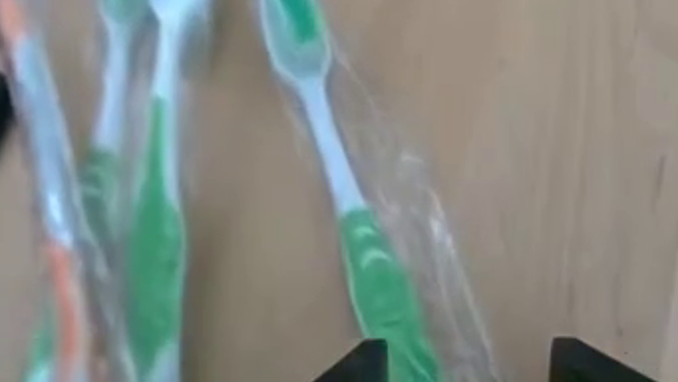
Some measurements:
I want to know how far the spot at <241, 307> is from the camera.
1. 14 centimeters
2. 28 centimeters
-> 1.
distance camera the spot at <478, 56>
1. 7 centimeters
2. 14 centimeters
3. 4 centimeters
4. 29 centimeters
-> 2.
How far from the camera would you say the wrapped green toothbrush at pixel <360, 251> is?
1. 122 centimeters
2. 58 centimeters
3. 27 centimeters
4. 13 centimeters
-> 4.
Looking at this photo, what's the depth of the spot at <0, 275>?
1. 11 centimeters
2. 7 centimeters
3. 16 centimeters
-> 3.
Which is the more faraway one, the spot at <677, 132> or the spot at <337, 130>?
1. the spot at <337, 130>
2. the spot at <677, 132>
-> 1.
